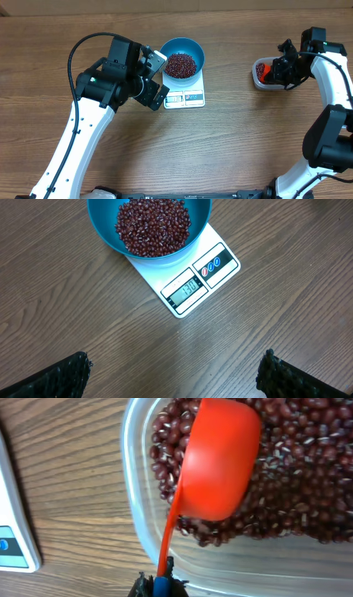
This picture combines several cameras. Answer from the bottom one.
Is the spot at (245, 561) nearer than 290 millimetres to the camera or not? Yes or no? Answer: Yes
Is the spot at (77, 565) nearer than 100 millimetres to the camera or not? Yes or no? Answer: No
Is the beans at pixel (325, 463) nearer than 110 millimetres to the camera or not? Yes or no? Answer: No
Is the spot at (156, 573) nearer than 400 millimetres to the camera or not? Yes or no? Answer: Yes
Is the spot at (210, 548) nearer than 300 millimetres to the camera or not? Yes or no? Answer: Yes
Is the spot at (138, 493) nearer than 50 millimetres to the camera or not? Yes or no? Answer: No
